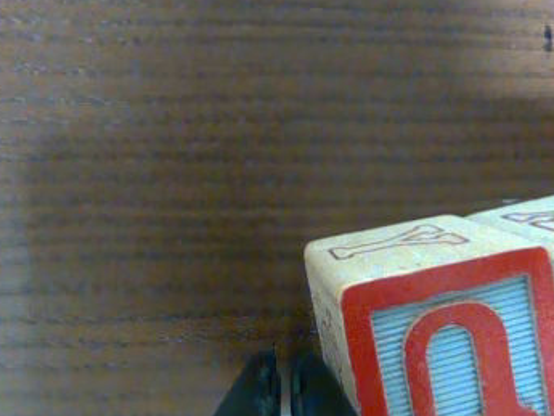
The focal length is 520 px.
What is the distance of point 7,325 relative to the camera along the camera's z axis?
92mm

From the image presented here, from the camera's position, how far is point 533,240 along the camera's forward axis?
0.075 metres

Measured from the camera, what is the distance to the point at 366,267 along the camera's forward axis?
7.6 cm

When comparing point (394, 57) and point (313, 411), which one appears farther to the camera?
point (394, 57)

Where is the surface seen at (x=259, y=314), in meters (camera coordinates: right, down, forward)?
(-0.003, 0.019, 0.097)

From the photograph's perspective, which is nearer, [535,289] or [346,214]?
[535,289]

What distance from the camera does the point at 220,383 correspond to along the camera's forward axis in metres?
0.097

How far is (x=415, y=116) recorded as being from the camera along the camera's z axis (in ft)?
0.313

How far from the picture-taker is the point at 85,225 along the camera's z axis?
0.092 metres

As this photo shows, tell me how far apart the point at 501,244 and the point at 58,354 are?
0.077 m

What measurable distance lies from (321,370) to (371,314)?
18mm

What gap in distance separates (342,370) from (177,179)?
0.042 m

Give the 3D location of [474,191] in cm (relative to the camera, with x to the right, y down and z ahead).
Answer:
(3.8, -0.3, 9.8)

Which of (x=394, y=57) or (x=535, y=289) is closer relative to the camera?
(x=535, y=289)

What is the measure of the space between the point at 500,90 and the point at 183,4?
0.060 m

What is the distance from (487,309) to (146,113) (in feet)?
0.206

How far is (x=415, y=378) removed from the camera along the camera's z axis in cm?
7.3

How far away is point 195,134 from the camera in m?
0.092

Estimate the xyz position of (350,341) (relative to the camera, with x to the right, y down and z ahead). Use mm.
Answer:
(10, 18, 72)

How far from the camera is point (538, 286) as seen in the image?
7.2 centimetres

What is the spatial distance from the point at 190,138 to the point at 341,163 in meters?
0.027
